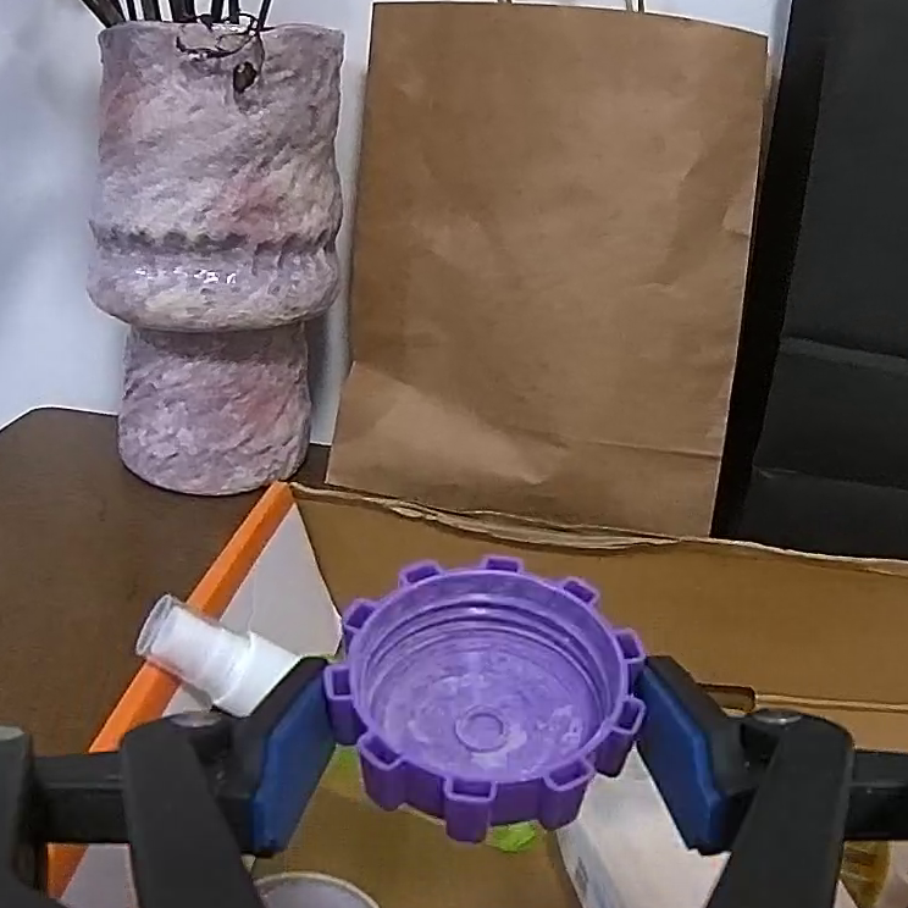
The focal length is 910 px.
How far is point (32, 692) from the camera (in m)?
0.307
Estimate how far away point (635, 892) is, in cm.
21.7
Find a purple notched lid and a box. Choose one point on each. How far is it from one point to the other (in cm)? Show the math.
Purple notched lid: at (479, 687), depth ≈ 15.3 cm
Box: at (885, 649), depth ≈ 34.1 cm
Offset in the image plane ≈ 16.8 cm
Depth offset = 34.1 − 15.3 = 18.8 cm
Total distance = √(offset in the image plane² + depth offset²) = √(16.8² + 18.8²) = 25.2 cm
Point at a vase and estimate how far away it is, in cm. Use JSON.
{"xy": [214, 220], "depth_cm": 39.9}
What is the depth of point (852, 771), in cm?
9.3
